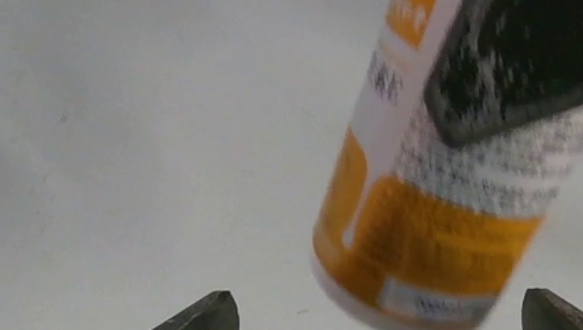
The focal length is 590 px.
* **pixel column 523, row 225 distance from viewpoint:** 4.4 inches
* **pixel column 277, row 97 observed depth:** 17.5 inches
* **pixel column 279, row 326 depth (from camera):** 13.8 inches
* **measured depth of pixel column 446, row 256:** 4.5 inches
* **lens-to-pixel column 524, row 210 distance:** 4.2 inches
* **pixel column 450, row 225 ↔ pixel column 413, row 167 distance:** 0.5 inches
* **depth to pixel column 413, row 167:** 4.4 inches
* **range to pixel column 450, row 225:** 4.4 inches
